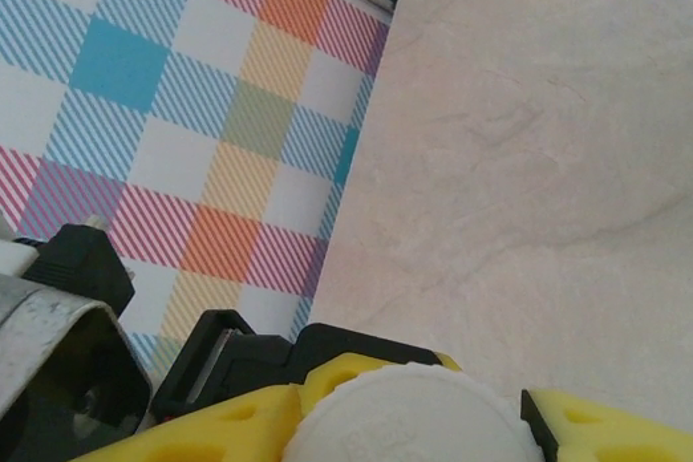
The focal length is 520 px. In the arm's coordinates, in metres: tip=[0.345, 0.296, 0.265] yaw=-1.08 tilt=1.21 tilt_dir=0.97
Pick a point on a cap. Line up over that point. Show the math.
Cap: at (412, 456)
Spot straight below the gripper: (411, 414)
Gap right in the image ≈ 0.009 m
Gap up in the image ≈ -0.008 m
Image right, in the arm's axes = (cos(yaw), sin(yaw)) = (cos(-1.08), sin(-1.08)) = (0.471, -0.882)
Image up, in the arm's axes = (-sin(yaw), cos(yaw)) = (0.882, 0.471)
Move = gap right × image right + gap up × image up = 0.009 × (0.471, -0.882) + (-0.008) × (0.882, 0.471) = (-0.003, -0.012) m
Target = tip + move = (0.345, 0.296) + (-0.003, -0.012) = (0.342, 0.284) m
Length of the move = √((-0.003)² + (-0.012)²) = 0.012 m
Lined up to begin with (within 0.02 m)? 0.012 < 0.02, so yes
